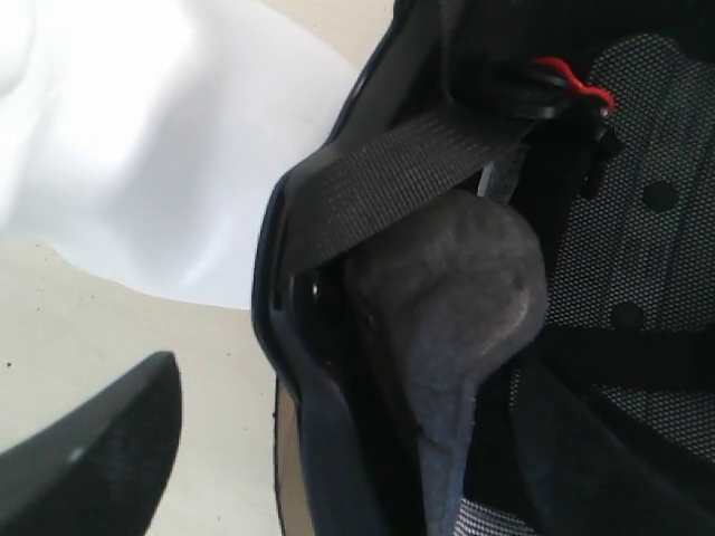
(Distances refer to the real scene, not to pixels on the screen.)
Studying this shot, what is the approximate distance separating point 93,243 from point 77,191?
0.095 ft

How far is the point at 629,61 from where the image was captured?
0.21 meters

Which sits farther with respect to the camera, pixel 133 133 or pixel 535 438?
pixel 133 133

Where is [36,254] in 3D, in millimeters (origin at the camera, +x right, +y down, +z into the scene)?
(-184, 6, 321)

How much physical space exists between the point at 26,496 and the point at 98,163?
0.834ft

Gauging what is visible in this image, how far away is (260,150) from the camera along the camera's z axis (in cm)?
27.1

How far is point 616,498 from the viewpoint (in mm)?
82

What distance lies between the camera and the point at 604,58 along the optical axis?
21.6cm

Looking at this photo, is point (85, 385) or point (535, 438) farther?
point (85, 385)

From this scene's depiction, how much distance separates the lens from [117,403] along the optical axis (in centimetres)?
9.1

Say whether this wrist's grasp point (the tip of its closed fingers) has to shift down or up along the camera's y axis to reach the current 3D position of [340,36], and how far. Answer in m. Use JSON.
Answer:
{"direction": "up", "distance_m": 0.140}

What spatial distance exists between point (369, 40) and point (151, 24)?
0.373ft

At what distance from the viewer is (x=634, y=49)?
0.21m

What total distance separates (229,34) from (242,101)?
0.123ft

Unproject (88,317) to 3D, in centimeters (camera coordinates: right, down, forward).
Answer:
(-14.9, 4.1, 30.9)

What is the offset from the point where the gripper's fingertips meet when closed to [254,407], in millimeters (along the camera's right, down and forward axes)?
(-51, 52, 162)

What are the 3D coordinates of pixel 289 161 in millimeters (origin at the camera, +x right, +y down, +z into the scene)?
(-32, -40, 268)

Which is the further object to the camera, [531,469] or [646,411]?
[646,411]

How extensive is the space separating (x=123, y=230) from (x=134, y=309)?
0.05 metres

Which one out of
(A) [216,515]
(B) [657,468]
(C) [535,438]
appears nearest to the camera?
(B) [657,468]

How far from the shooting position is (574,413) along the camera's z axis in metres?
0.10

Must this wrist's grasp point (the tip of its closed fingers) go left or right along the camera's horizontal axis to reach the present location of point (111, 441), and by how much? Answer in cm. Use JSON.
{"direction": "left", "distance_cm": 3.8}

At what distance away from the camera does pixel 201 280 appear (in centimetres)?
28.1

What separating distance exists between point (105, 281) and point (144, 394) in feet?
0.77

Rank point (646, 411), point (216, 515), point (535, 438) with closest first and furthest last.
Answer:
point (535, 438)
point (646, 411)
point (216, 515)

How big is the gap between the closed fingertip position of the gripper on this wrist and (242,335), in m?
0.18

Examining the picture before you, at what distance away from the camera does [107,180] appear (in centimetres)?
29.0
